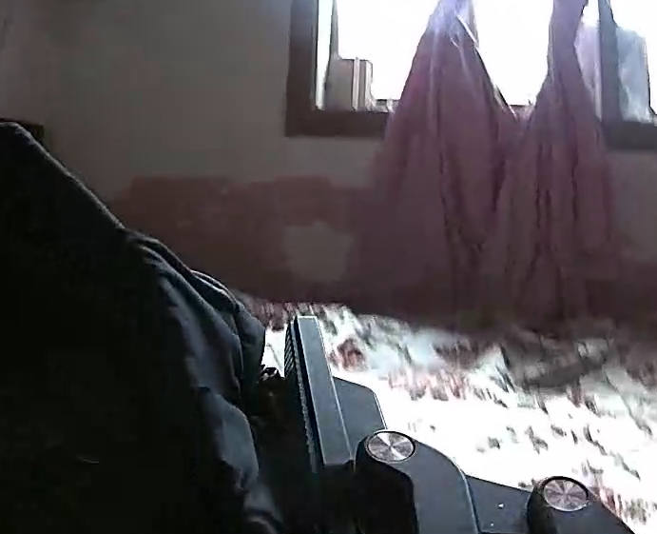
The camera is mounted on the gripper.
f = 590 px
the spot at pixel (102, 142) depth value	1.78 m.
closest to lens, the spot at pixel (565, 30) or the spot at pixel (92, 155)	The spot at pixel (565, 30).
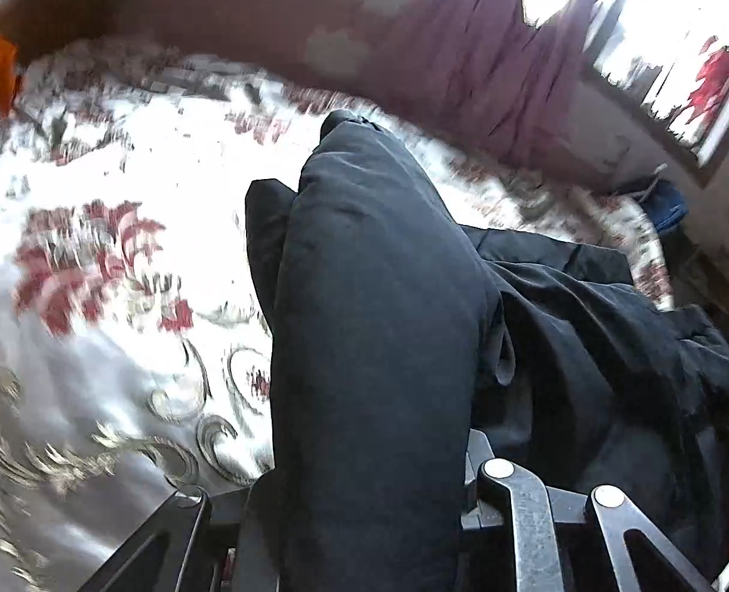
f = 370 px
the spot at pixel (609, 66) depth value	0.95 m.
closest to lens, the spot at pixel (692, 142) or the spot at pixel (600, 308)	The spot at pixel (600, 308).
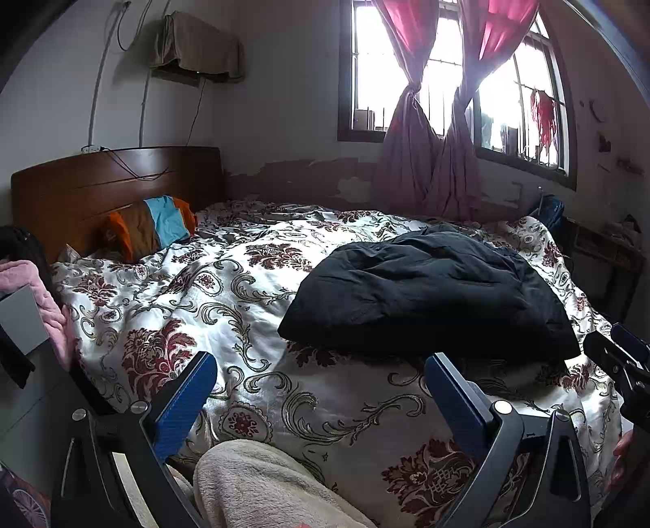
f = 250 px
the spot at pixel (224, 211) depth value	1.45 m.
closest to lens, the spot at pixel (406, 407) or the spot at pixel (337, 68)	The spot at pixel (406, 407).
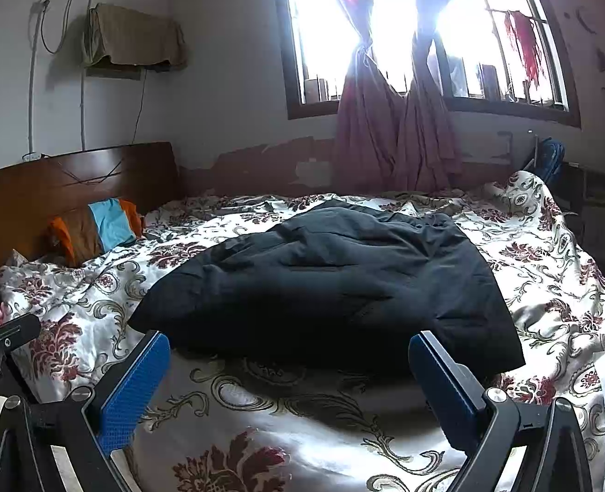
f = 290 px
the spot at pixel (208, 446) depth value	0.23 m.
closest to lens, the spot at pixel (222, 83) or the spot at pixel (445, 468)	The spot at pixel (445, 468).
